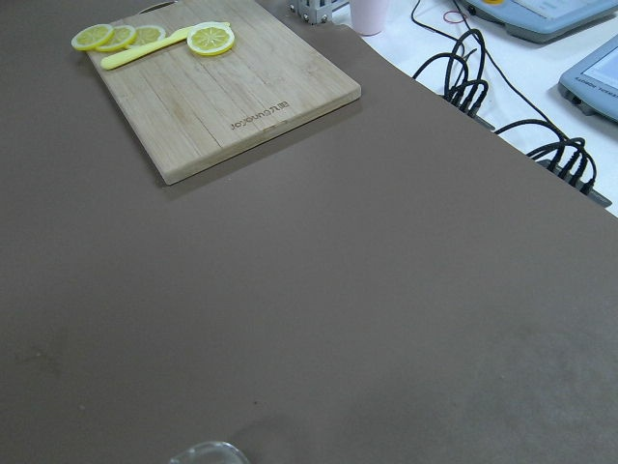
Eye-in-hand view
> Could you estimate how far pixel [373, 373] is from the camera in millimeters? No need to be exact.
322
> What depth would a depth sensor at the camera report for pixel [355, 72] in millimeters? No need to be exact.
545
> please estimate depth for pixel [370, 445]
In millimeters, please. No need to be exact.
294
